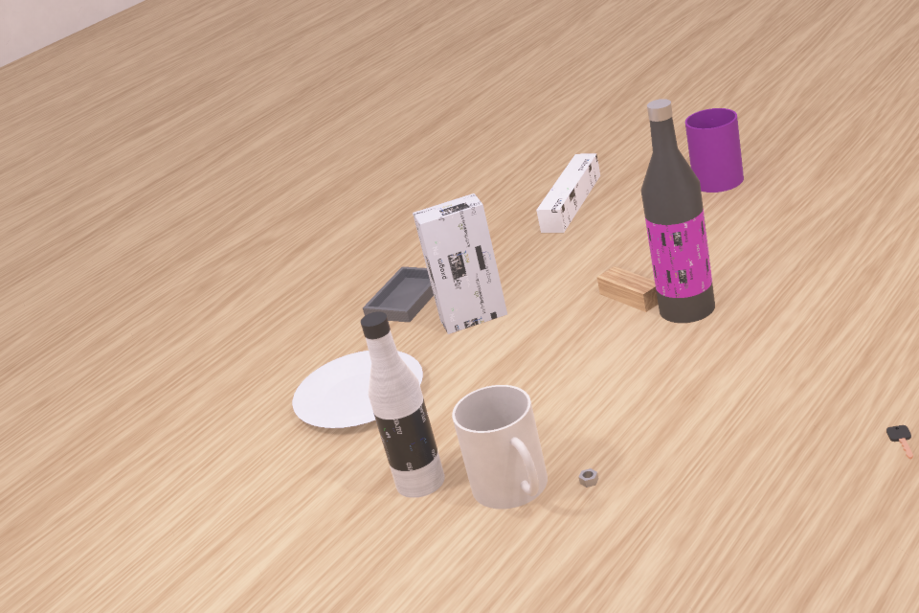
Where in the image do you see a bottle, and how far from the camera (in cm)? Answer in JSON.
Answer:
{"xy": [400, 414], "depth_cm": 136.7}

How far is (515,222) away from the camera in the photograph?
6.543ft

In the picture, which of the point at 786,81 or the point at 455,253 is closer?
the point at 455,253

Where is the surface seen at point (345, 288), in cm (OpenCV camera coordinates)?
(-18.1, -2.8, 192.1)

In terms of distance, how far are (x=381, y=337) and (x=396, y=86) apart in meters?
1.468

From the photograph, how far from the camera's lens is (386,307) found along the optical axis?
1799mm

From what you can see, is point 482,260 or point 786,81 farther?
point 786,81

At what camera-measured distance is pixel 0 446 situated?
5.669 feet

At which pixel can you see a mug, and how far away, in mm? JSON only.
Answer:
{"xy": [501, 452], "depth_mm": 1334}

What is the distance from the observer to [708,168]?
6.287 ft

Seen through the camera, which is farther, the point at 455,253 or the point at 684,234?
the point at 455,253

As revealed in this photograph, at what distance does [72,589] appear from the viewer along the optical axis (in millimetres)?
1415

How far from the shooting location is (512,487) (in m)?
1.359

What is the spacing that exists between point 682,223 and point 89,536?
841 millimetres

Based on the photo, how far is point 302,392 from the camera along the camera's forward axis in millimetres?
1654

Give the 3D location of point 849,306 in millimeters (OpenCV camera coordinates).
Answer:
(508, 1, 1576)

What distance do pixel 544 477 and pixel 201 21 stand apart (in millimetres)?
2572

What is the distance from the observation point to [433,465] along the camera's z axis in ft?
4.647

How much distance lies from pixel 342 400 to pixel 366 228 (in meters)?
0.533
